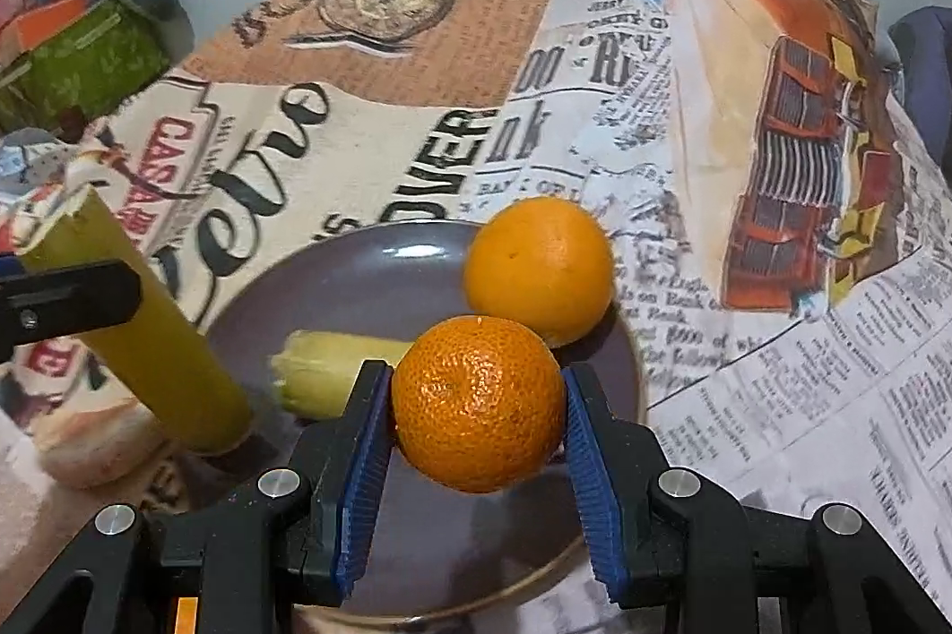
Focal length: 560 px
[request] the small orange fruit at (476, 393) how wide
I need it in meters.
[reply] I'd estimate 0.034 m.
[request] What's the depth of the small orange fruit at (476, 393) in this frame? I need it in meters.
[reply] 0.099 m, roughly.
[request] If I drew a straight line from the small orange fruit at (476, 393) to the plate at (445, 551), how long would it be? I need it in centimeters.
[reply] Best guess: 10.6 cm.
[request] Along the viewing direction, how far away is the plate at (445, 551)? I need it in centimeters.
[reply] About 17.0 cm from the camera.
